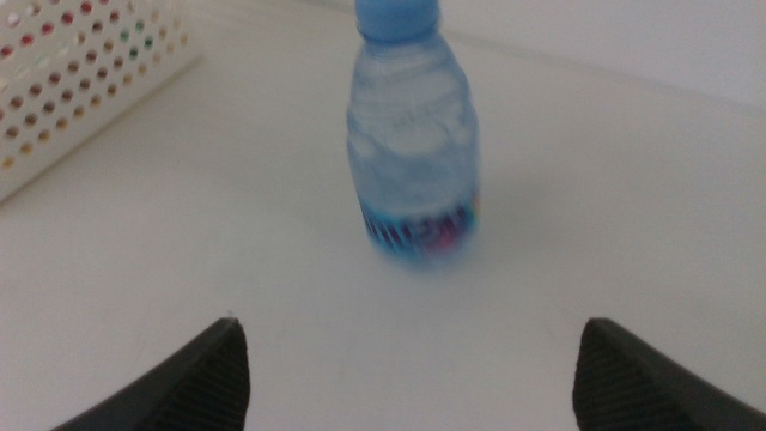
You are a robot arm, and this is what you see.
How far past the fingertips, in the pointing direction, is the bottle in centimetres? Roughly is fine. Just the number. 14
